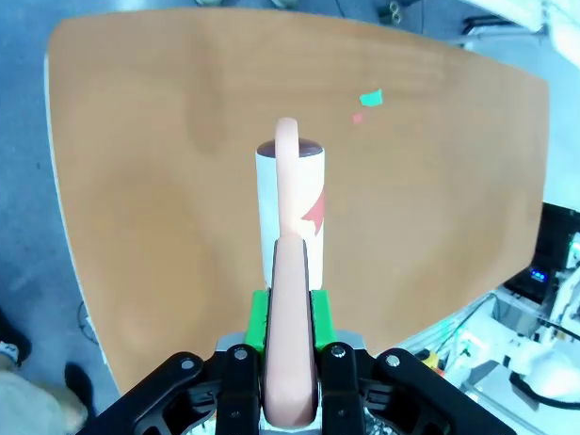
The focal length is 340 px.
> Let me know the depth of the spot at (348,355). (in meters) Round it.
The spot at (348,355) has a depth from the camera of 0.10 meters.
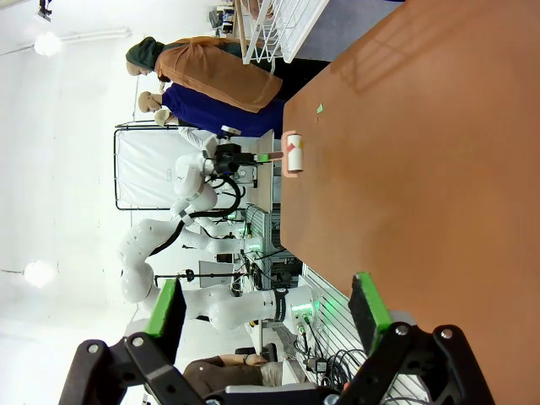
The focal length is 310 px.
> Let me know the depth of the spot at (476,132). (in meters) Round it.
The spot at (476,132) has a depth from the camera of 0.33 meters.
